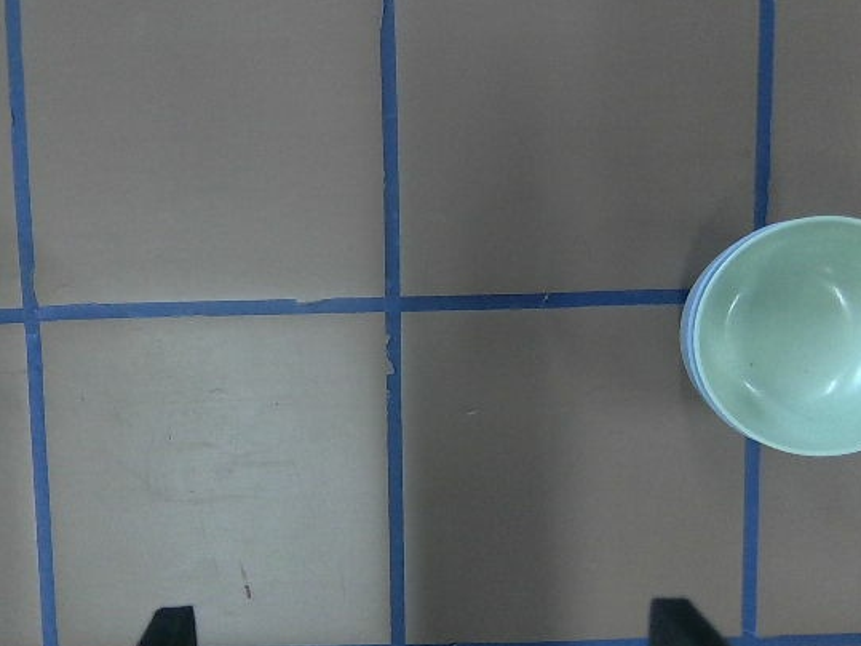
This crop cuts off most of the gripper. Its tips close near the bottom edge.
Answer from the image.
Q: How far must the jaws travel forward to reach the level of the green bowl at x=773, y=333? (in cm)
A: 33.1 centimetres
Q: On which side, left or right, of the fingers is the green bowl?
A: right
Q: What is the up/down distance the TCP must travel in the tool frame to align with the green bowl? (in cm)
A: up: 3.5 centimetres
